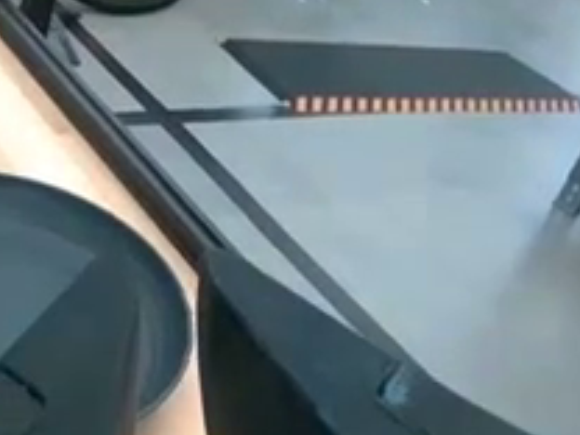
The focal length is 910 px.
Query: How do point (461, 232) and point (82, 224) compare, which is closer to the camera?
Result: Point (82, 224) sits closer.
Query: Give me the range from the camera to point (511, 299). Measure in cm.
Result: Roughly 232.5 cm.
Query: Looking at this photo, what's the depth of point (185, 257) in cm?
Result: Depth: 53.4 cm.
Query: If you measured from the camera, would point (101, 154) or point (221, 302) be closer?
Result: The closer one is point (221, 302).
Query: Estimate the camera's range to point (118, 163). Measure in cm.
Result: That's 57.4 cm.
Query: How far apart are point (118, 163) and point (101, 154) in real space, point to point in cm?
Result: About 1.9 cm, straight-line.
